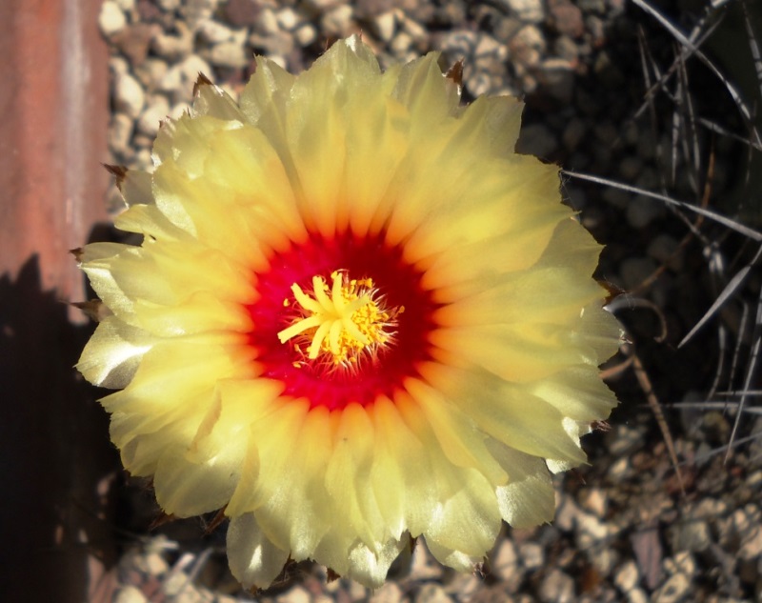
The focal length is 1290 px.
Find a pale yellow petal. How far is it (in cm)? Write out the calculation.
Pixel: (507, 412)
Opposite edges: (423, 366), (585, 457)
Apparent span = √((585 − 423)² + (457 − 366)²) = 186 px
True span ≈ 2.4 cm
Distance = focal length × true span ÷ apparent span = 1290 × 2.4 ÷ 186 = 16.6 cm
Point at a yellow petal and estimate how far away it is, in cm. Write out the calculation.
Pixel: (252, 553)
Opposite edges: (234, 517), (269, 585)
Apparent span = √((269 − 234)² + (585 − 517)²) = 76 px
True span ≈ 1.0 cm
Distance = focal length × true span ÷ apparent span = 1290 × 1.0 ÷ 76 = 17.0 cm
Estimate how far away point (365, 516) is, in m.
0.167
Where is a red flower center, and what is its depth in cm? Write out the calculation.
Pixel: (370, 308)
Opposite edges: (255, 325), (431, 315)
Apparent span = √((431 − 255)² + (325 − 315)²) = 176 px
True span ≈ 2.6 cm
Distance = focal length × true span ÷ apparent span = 1290 × 2.6 ÷ 176 = 19.1 cm
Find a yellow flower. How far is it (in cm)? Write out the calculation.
Pixel: (349, 319)
Opposite edges: (196, 98), (497, 532)
Apparent span = √((497 − 196)² + (532 − 98)²) = 528 px
True span ≈ 7.0 cm
Distance = focal length × true span ÷ apparent span = 1290 × 7.0 ÷ 528 = 17.1 cm
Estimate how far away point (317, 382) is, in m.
0.189
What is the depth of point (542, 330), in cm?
16.5
